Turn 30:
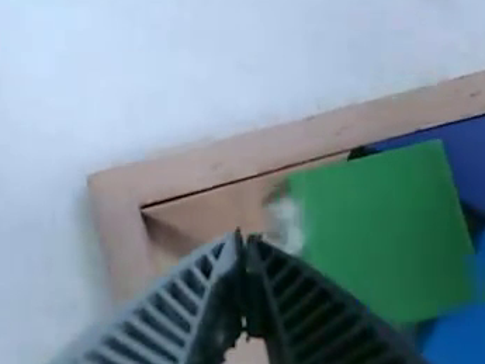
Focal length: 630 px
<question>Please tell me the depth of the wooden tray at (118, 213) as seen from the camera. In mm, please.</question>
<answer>Maybe 144mm.</answer>
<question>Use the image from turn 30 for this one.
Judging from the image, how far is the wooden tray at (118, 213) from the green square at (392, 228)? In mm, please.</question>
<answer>My estimate is 60mm.</answer>
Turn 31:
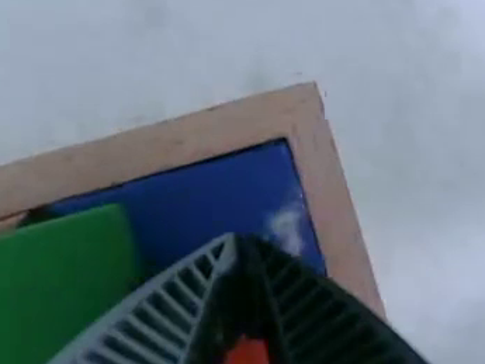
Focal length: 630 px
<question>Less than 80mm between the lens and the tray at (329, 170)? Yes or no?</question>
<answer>No</answer>
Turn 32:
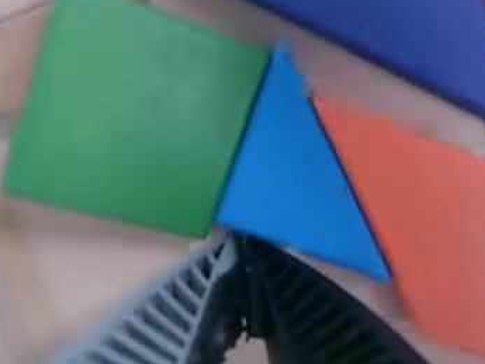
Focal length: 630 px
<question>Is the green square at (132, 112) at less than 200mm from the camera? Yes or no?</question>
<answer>Yes</answer>
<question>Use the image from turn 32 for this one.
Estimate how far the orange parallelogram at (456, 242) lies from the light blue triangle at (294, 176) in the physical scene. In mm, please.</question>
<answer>~32mm</answer>
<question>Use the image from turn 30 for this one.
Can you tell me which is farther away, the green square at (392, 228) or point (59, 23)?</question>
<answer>That would be point (59, 23).</answer>
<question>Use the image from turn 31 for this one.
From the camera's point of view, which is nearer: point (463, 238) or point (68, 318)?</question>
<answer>I'd say point (68, 318).</answer>
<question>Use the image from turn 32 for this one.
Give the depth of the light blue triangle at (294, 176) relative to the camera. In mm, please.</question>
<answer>About 114mm.</answer>
